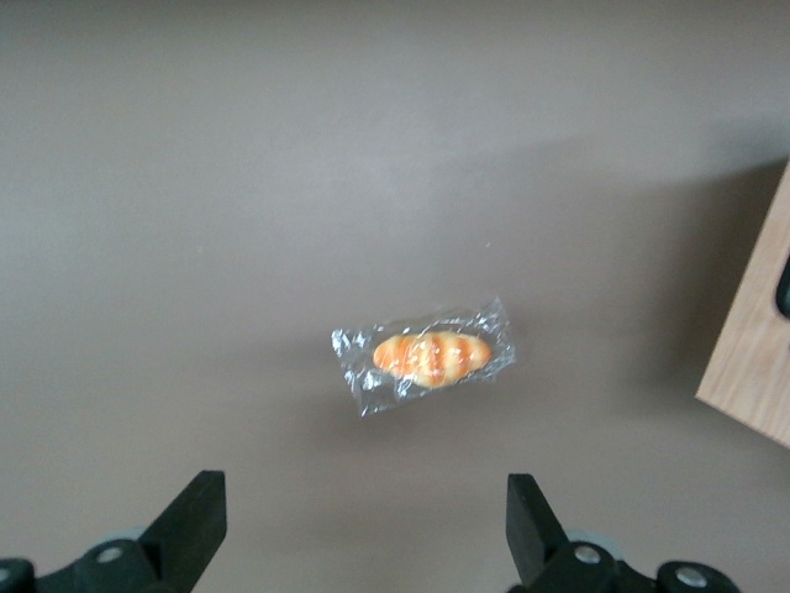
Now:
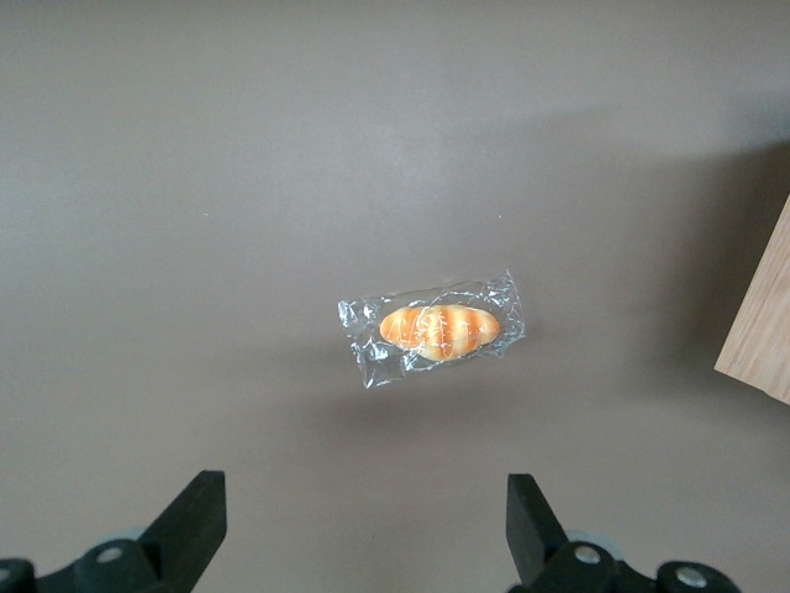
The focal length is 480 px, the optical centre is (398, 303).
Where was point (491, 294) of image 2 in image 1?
[481, 321]
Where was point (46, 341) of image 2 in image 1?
[45, 376]
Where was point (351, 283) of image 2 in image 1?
[343, 312]
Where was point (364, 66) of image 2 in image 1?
[352, 101]
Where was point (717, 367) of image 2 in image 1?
[698, 395]
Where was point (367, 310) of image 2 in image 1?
[360, 339]
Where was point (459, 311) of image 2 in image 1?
[450, 340]
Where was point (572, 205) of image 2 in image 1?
[558, 232]
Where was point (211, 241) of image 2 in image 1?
[206, 275]
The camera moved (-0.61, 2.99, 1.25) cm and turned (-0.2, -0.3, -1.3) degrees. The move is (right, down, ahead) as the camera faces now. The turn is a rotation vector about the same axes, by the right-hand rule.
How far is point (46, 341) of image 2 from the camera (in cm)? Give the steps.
In image 1: (45, 376)
Lens distortion: small
Without the rotation = (45, 376) rotated by (0.2, 0.3, 1.3) degrees = (47, 366)
Disparity in y = 366 - 341 = 25 px
Pixels from centre = 366 - 303 = 63 px
Depth = (focal length × move down - pixels from centre × move ahead) / disparity = (480 × 2.99 - 63 × 1.25) / 25 = (1435.2 - 78.75) / 25 = 1356.45 / 25 = 54.3 cm
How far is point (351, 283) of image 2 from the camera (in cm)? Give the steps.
In image 1: (343, 312)
Lens distortion: small
Without the rotation = (343, 312) rotated by (0.2, 0.3, 1.3) degrees = (345, 309)
Disparity in y = 309 - 283 = 26 px
Pixels from centre = 309 - 303 = 6 px
Depth = (focal length × move down - pixels from centre × move ahead) / disparity = (480 × 2.99 - 6 × 1.25) / 26 = (1435.2 - 7.5) / 26 = 1427.7 / 26 = 54.9 cm
